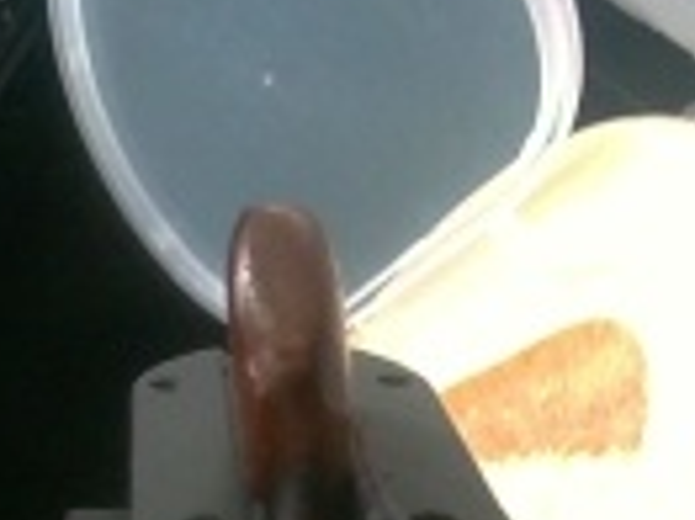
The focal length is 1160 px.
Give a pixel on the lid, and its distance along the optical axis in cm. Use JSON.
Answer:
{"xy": [310, 7], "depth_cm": 26.6}

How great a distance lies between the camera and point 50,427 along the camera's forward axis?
1.302 meters

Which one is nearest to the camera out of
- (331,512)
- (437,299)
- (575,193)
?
(331,512)

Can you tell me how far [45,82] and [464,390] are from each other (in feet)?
4.245

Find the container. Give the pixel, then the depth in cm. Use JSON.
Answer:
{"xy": [687, 405], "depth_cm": 18.3}

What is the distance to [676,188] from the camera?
22.0 cm

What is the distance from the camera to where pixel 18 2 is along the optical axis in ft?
4.958

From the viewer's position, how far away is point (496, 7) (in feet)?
0.753

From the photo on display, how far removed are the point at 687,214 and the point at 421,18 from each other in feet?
0.226

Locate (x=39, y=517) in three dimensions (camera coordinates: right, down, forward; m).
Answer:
(-0.349, 0.291, 1.256)

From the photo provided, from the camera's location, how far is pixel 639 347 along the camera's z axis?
0.211m

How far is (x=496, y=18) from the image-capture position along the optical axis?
232mm

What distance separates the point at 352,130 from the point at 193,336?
1.176 meters

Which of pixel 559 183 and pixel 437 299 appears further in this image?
pixel 437 299

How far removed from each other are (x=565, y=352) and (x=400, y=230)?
53mm

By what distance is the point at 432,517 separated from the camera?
80mm

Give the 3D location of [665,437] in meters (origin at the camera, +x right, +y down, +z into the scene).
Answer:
(0.047, 0.027, 0.182)

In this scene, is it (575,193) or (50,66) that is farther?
(50,66)

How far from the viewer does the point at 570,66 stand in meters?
0.230

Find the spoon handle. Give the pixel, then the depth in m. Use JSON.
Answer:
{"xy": [278, 358], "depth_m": 0.089}
